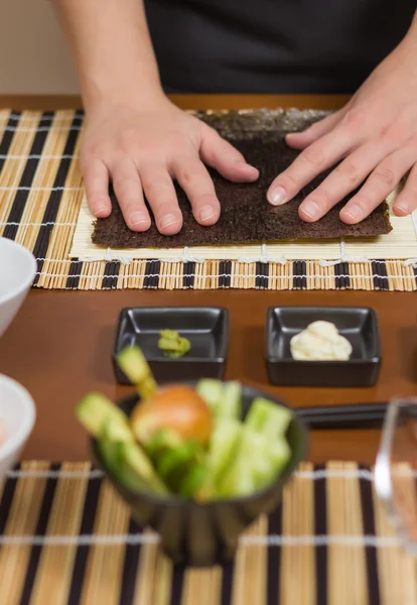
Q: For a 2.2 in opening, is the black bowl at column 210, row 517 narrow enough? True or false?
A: False
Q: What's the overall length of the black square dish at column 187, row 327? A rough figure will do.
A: About 3 in
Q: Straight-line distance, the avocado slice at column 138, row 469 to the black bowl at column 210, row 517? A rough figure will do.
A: About 2 in
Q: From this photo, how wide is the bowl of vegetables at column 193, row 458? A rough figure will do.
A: About 4 in
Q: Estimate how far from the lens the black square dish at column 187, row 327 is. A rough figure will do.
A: About 36 in
